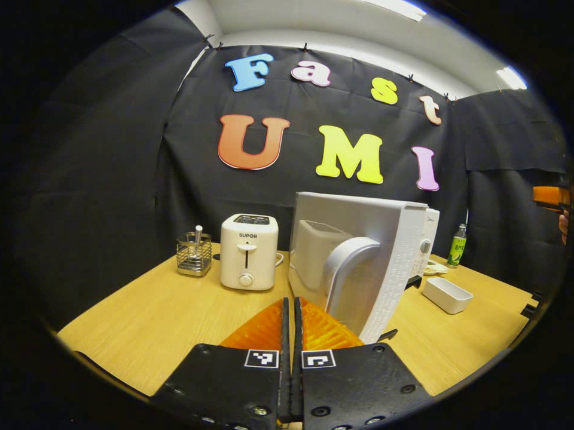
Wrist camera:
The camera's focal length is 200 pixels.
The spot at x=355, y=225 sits 15 centimetres from the camera.
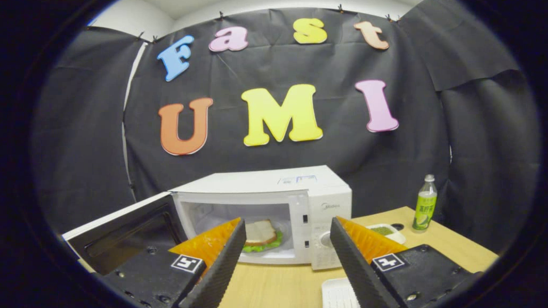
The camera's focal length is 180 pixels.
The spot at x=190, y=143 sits 73 centimetres from the camera.
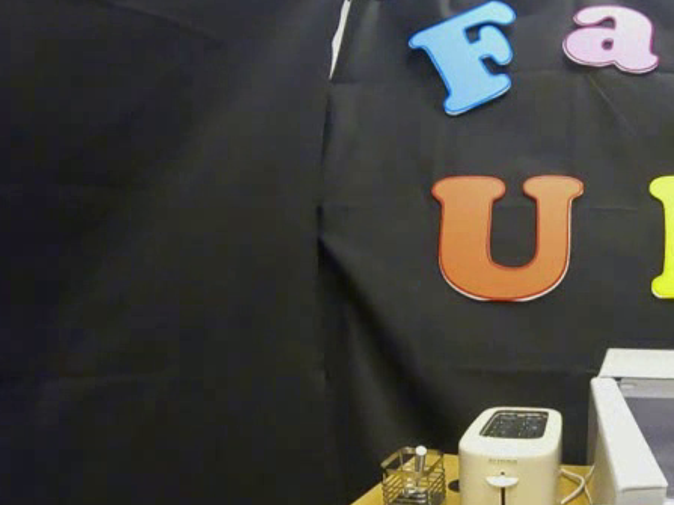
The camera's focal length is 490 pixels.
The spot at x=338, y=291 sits 103 centimetres from the camera.
